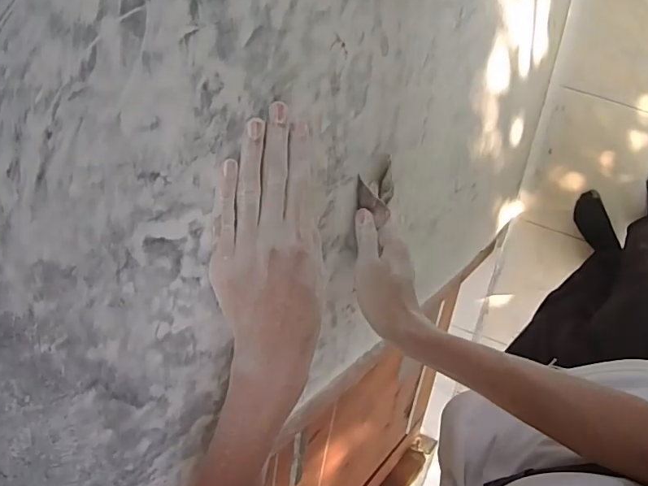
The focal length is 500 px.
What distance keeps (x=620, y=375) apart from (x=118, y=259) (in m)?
0.461

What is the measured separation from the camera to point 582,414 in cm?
34.0

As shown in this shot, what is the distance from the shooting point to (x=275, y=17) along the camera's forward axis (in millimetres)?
300

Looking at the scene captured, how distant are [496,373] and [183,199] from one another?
0.920 feet

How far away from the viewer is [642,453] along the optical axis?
302 mm

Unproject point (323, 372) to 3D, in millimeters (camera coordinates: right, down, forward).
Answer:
(-4, 152, 581)

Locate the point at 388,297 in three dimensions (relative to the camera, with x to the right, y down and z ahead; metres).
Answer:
(0.057, 0.049, 0.446)

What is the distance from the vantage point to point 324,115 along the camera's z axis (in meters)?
0.394

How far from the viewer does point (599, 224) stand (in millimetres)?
1217

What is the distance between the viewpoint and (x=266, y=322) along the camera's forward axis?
0.329 m

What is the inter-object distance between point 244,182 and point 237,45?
0.088 meters

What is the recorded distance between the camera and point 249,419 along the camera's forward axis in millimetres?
329

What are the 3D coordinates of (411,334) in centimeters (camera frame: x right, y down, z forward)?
(7.6, 8.1, 43.3)

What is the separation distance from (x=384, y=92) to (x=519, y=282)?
3.653 feet

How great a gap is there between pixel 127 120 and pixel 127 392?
0.174m

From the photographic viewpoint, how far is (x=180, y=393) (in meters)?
0.357

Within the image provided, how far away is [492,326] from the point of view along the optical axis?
1489 mm
